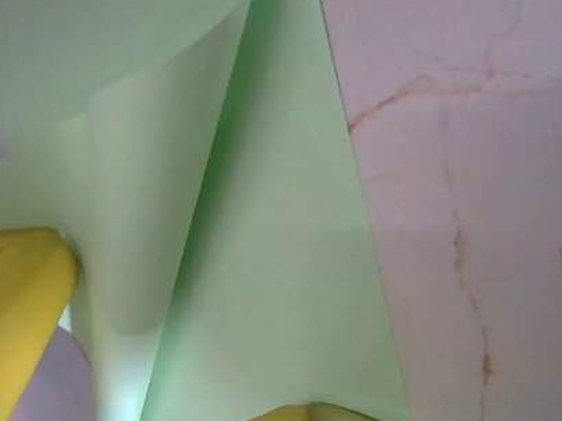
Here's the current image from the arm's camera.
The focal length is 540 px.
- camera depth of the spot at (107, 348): 11 centimetres
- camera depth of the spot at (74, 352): 16 centimetres
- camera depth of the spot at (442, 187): 6 centimetres
